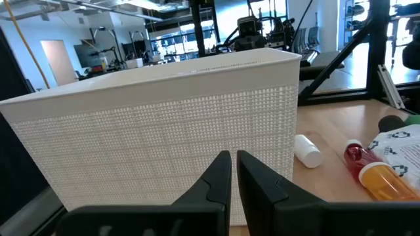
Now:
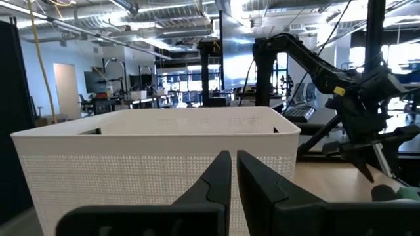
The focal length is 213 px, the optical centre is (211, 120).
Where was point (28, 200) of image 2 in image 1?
hidden
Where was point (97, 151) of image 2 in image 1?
[86, 108]
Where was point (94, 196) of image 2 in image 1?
[95, 155]
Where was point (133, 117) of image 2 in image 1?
[126, 78]
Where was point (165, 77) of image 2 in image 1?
[159, 41]
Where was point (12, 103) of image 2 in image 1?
[9, 86]
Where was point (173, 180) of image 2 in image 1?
[171, 128]
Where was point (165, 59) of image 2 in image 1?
[156, 21]
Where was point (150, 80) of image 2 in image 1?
[144, 46]
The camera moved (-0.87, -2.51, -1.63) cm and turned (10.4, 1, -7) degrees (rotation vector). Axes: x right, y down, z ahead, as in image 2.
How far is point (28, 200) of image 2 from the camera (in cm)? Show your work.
Match in image 1: hidden, so can't triangulate
Estimated depth ≈ 192.4 cm
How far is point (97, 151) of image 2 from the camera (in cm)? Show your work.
Match in image 1: (86, 108)
Lens distortion: small
Without the rotation = (86, 108) rotated by (-10.4, -1, 7) degrees = (81, 131)
Disparity in y = 131 - 151 = -20 px
Pixels from centre = 131 - 120 = 11 px
Depth = (focal length * move down - pixels from centre * move ahead) / disparity = (213 * (-2.51) - 11 * (-1.63)) / (-20) = (-534.63 - (-17.93)) / (-20) = -516.7 / (-20) = 25.8 cm
